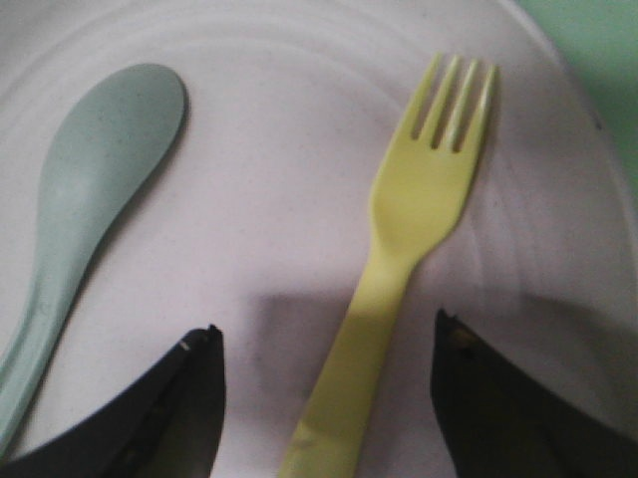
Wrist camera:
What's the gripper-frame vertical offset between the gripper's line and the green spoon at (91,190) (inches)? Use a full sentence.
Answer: The vertical component of the green spoon at (91,190)'s offset from the gripper axis, in the wrist image, is 1 inch up.
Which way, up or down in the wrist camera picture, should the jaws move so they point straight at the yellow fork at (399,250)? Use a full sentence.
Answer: To aim directly at the yellow fork at (399,250), the end effector must shift, in its own camera frame, up.
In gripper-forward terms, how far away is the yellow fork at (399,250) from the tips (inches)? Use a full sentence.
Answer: Only counting the approach direction, the yellow fork at (399,250) is forward of the fingertip plane by 1 inch.
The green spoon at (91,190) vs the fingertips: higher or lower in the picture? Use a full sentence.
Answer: The green spoon at (91,190) is higher in the picture.
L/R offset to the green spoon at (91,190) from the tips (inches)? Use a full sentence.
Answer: The lateral shift required before the jaws line up with the green spoon at (91,190) is 3 inches left.
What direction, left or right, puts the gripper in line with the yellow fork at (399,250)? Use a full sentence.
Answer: To reach the yellow fork at (399,250), the hand has to go right.
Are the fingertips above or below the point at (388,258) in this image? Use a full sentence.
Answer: In the image, the fingertips are below the point at (388,258).
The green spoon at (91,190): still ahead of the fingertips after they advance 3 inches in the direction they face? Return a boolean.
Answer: False
